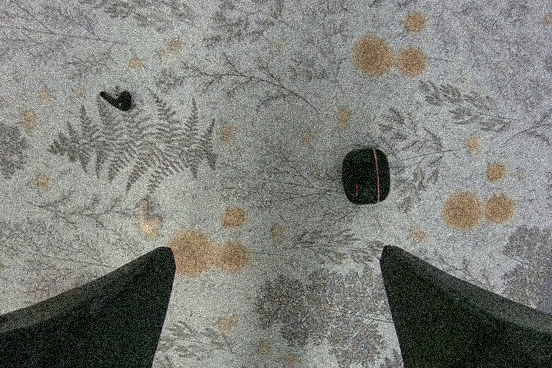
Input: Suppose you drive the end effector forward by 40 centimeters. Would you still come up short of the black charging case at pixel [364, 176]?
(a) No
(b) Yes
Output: (a)
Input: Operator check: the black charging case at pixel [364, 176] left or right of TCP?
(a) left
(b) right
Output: (b)
